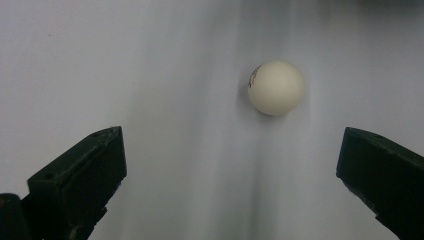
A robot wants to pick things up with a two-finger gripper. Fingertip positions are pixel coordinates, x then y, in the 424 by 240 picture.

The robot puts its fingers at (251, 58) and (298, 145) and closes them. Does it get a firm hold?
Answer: Yes

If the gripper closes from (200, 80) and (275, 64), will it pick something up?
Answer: No

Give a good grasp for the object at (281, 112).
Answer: [[235, 89], [313, 108]]

